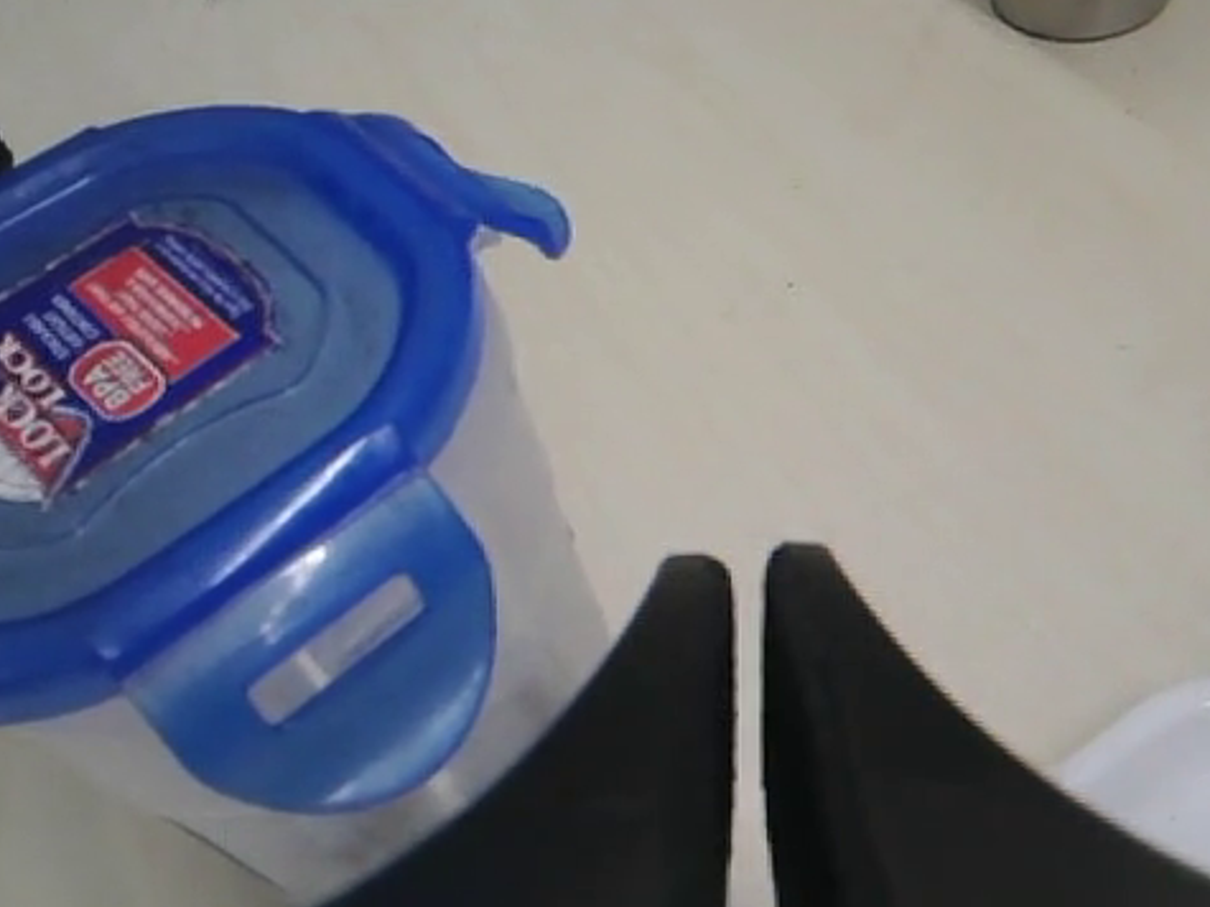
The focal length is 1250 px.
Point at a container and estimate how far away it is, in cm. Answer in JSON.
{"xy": [225, 533], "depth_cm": 12.2}
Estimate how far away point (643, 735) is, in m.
0.081
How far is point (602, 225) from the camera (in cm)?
41.6
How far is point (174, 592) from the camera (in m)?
0.119
